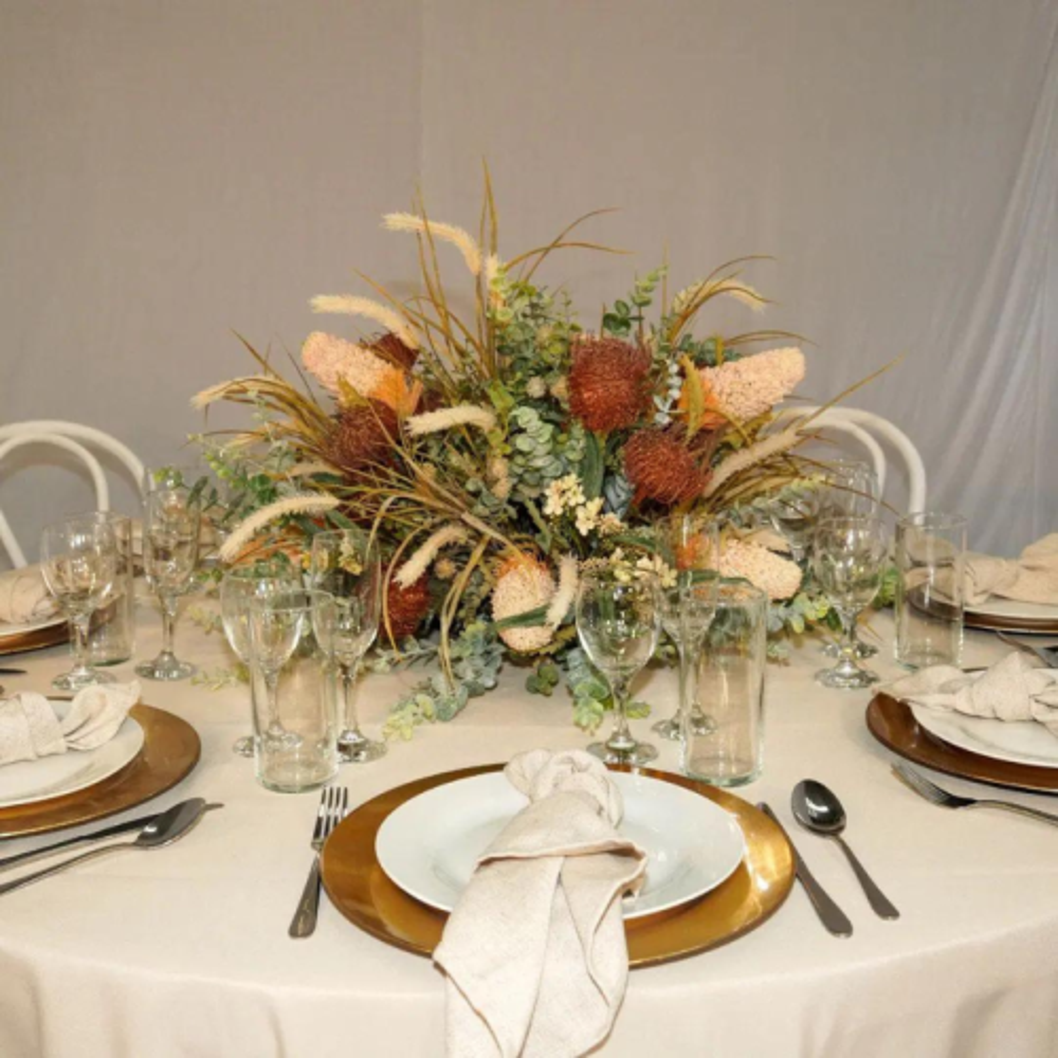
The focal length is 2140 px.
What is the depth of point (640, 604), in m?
1.694
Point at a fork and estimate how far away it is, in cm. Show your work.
Pixel: (320, 836)
Opposite edges: (299, 936), (337, 788)
Apparent size = √((337 - 299)² + (936 - 788)²) = 153 px
True size ≈ 11.4 cm
Distance from the camera = focal length · true size / apparent size = 2140 · 11.4 / 153 = 159.5 cm
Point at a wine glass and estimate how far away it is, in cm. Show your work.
Pixel: (348, 623)
Opposite edges: (341, 530), (356, 762)
Apparent size = √((356 - 341)² + (762 - 530)²) = 232 px
True size ≈ 19.5 cm
Distance from the camera = focal length · true size / apparent size = 2140 · 19.5 / 232 = 179.9 cm
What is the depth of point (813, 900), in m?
1.468
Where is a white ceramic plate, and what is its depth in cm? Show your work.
Pixel: (489, 803)
Opposite edges: (379, 836), (743, 841)
Apparent size = √((743 - 379)² + (841 - 836)²) = 364 px
True size ≈ 26.2 cm
Distance from the camera = focal length · true size / apparent size = 2140 · 26.2 / 364 = 154.0 cm
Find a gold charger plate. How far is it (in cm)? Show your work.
Pixel: (644, 934)
Opposite edges: (322, 874), (788, 887)
Apparent size = √((788 - 322)² + (887 - 874)²) = 466 px
True size ≈ 31.6 cm
Distance from the camera = focal length · true size / apparent size = 2140 · 31.6 / 466 = 145.1 cm
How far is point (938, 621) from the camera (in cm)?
198.4
